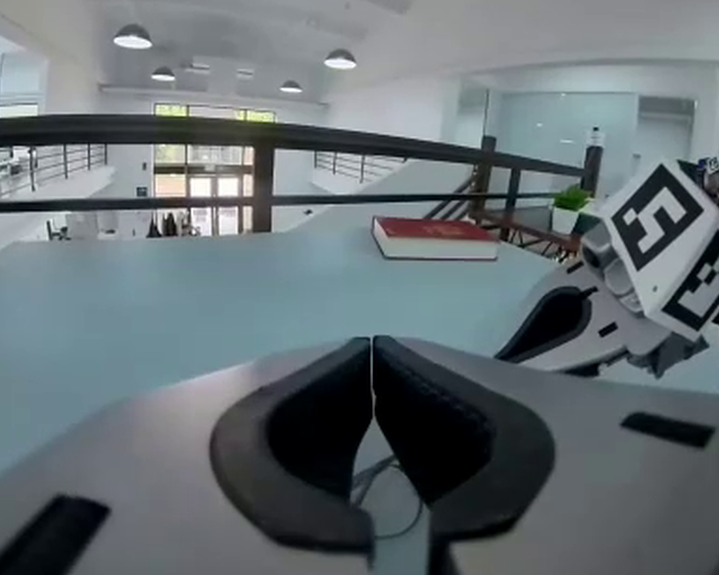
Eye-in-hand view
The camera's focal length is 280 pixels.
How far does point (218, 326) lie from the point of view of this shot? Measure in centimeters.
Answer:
34cm
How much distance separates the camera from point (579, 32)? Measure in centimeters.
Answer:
180cm
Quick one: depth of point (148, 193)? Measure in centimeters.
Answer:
549cm
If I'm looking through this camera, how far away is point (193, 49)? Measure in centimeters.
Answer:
417cm
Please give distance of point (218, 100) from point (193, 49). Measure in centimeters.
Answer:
140cm
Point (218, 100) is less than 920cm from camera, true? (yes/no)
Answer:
Yes
